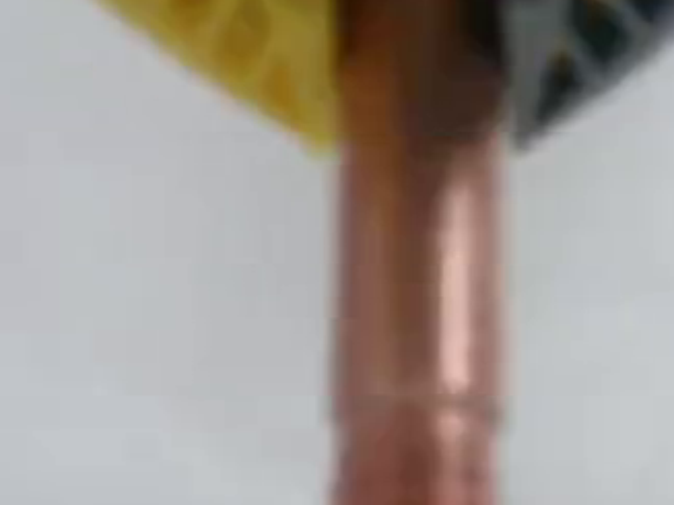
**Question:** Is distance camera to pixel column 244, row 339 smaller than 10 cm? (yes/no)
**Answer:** no

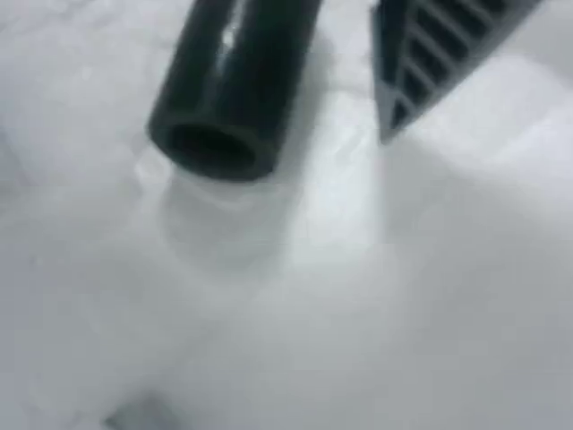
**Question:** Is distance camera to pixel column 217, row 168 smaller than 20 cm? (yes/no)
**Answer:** yes

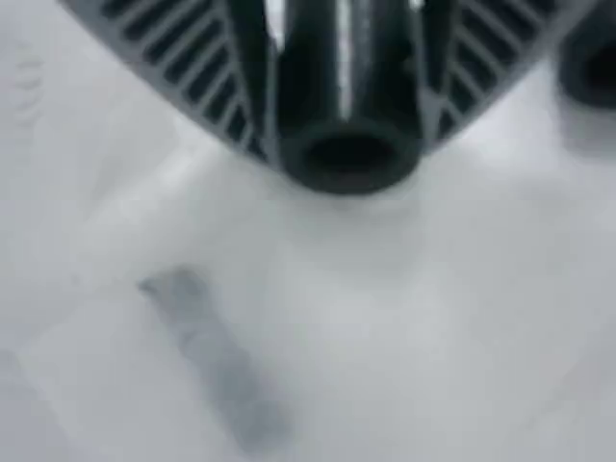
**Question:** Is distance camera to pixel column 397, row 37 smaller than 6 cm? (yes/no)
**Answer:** no

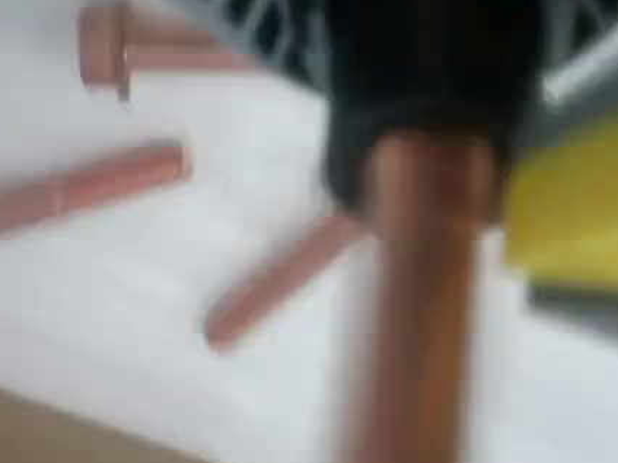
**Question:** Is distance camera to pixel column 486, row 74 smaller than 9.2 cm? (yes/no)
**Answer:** yes

